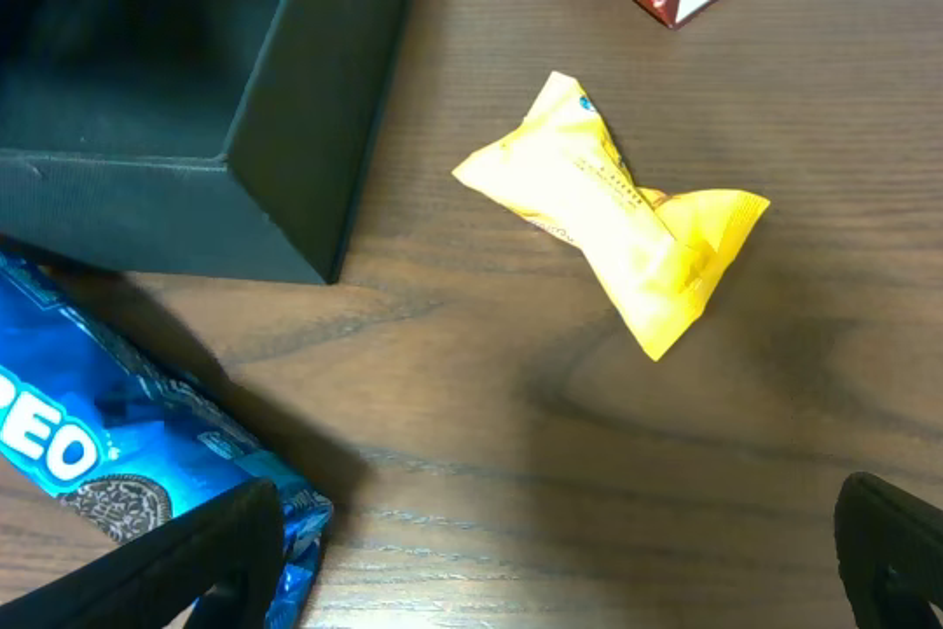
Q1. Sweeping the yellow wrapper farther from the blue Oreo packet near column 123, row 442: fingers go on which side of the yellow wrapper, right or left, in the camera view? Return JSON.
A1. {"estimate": "left"}

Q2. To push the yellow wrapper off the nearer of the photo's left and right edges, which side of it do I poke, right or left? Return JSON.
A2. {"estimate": "left"}

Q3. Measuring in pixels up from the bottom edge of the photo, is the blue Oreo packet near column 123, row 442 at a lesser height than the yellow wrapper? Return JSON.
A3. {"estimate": "yes"}

